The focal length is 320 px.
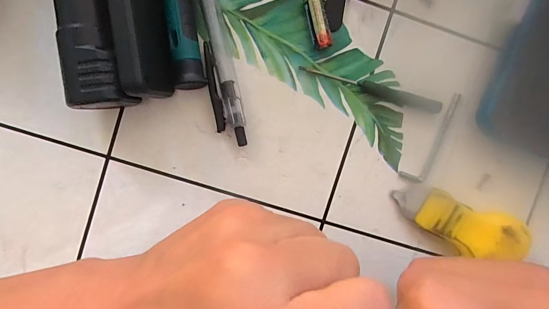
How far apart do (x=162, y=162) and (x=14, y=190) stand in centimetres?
8.0

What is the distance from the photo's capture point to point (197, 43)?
0.162 metres

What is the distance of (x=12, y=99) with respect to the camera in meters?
0.168

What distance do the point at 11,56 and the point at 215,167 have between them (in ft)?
0.390

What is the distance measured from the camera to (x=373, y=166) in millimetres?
176

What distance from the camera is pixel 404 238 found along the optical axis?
0.179 metres

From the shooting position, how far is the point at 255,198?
0.571 feet

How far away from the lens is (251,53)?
0.555ft

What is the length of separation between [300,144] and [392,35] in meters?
0.077

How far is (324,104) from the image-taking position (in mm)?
173

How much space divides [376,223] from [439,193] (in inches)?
1.44

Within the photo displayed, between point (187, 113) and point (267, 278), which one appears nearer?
point (267, 278)

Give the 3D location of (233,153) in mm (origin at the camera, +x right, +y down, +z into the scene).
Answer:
(-22, -1, 173)

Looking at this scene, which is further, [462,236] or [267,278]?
[462,236]

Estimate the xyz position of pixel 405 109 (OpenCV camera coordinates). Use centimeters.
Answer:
(7.2, -2.5, 17.4)

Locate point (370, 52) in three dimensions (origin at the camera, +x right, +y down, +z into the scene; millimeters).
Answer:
(52, -55, 172)

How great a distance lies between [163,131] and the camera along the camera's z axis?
17.2 centimetres

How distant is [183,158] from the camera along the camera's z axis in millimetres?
172

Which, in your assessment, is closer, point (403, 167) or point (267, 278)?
point (267, 278)

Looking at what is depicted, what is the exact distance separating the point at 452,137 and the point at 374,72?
56mm
